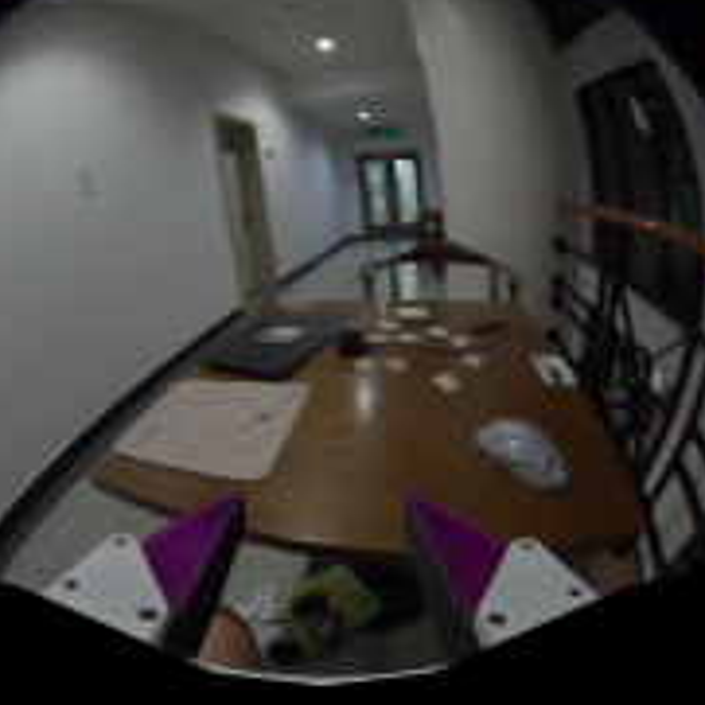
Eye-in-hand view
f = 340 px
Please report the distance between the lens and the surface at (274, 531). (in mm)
292 mm

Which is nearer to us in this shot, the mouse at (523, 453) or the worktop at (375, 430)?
The mouse

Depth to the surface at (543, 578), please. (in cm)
7.2 cm

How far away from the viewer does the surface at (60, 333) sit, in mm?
1317 mm

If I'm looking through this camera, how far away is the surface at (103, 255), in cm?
157.2 cm

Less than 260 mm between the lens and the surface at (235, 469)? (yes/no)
No

